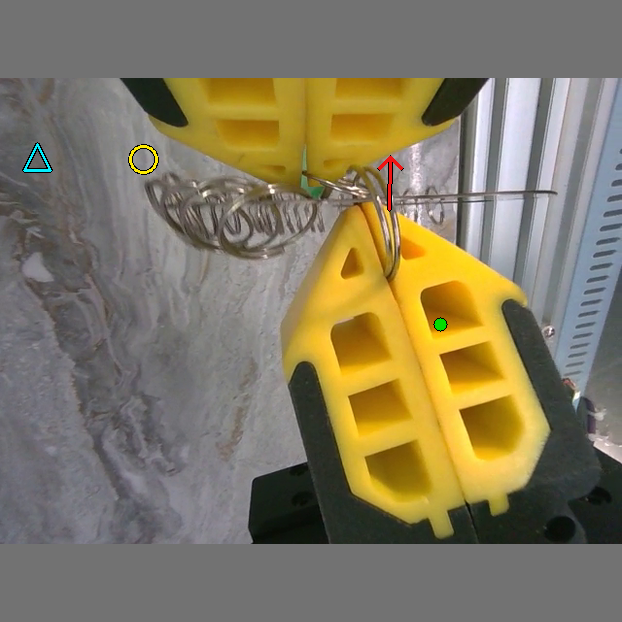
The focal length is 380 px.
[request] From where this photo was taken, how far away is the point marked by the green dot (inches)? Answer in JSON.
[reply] {"answer_in": 3.1}
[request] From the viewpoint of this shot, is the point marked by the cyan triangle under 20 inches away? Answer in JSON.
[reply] {"answer": true}
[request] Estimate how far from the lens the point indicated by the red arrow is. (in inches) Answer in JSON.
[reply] {"answer_in": 9.5}
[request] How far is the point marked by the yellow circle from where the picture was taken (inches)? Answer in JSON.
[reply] {"answer_in": 9.0}
